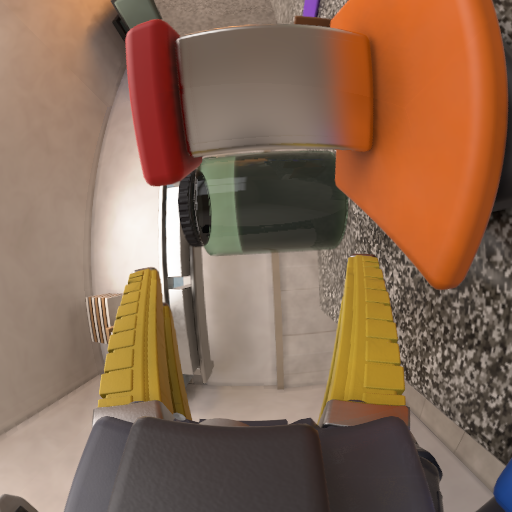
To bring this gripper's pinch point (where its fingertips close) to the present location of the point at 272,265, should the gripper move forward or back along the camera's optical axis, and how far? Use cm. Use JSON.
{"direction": "forward", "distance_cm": 167.8}

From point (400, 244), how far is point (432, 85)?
7.6cm

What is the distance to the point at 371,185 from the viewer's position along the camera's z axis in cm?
11.6

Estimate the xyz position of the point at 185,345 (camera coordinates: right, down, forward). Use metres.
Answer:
(-0.444, 0.564, 1.260)

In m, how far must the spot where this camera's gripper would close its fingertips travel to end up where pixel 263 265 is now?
1.773

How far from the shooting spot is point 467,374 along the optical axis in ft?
0.273

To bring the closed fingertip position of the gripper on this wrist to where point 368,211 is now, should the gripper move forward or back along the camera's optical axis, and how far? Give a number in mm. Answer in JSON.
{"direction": "back", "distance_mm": 19}

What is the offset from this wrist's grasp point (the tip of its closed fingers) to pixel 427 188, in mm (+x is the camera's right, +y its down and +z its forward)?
(71, -49, -78)

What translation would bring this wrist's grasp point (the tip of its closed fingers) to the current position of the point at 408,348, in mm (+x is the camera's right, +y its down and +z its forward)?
(149, 67, 18)

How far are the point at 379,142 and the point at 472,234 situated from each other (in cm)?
7.2

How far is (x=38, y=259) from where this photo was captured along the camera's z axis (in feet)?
4.096

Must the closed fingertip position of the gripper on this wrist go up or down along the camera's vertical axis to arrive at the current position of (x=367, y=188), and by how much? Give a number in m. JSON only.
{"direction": "up", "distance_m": 0.064}

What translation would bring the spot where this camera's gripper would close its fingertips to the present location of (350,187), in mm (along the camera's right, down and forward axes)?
(73, -73, 4)

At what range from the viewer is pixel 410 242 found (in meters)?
0.084

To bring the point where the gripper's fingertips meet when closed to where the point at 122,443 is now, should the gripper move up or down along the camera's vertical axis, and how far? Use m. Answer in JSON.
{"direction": "down", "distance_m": 0.026}

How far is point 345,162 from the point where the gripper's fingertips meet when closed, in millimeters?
119

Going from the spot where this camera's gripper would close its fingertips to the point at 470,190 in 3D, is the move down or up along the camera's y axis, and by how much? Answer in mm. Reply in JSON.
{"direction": "up", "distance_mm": 43}

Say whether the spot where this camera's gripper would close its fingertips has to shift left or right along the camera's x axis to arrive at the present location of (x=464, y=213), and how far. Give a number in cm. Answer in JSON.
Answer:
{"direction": "right", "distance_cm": 7.3}

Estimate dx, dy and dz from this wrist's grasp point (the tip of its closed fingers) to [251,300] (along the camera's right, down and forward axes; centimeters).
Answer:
(-3.8, 37.0, 176.4)

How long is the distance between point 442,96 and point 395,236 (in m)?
0.072
